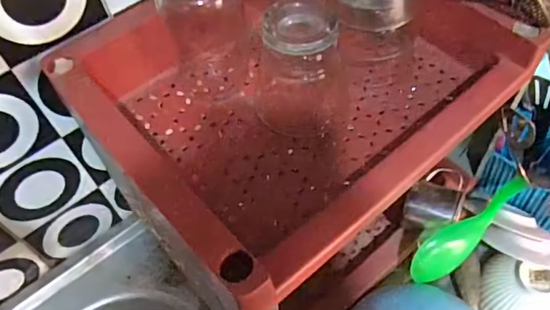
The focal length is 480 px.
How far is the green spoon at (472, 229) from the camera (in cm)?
52.9
